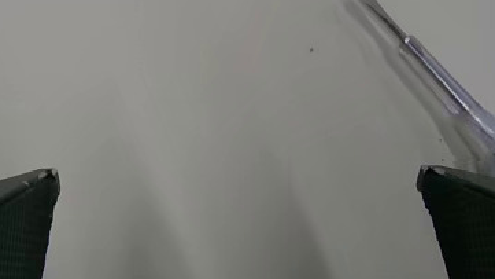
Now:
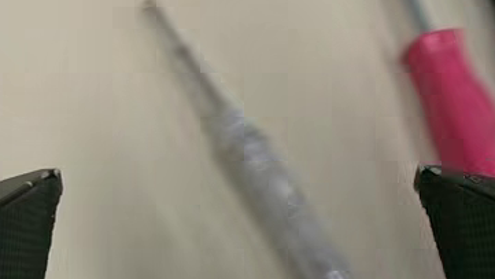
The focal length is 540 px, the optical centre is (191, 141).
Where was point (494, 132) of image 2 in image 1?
out of view
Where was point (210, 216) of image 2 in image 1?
hidden
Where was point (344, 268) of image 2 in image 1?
out of view
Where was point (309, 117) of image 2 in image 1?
out of view
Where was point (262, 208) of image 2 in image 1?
out of view
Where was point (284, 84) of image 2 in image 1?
out of view
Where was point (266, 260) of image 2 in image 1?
out of view
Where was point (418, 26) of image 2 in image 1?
out of view
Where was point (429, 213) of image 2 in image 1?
on the gripper
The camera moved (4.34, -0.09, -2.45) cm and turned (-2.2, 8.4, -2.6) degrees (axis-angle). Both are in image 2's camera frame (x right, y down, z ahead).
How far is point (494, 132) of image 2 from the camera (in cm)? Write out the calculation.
In image 1: out of view, so can't triangulate
Depth by eye ≈ 16.6 cm
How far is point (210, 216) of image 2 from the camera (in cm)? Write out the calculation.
In image 1: hidden, so can't triangulate
Depth by eye ≈ 16.7 cm
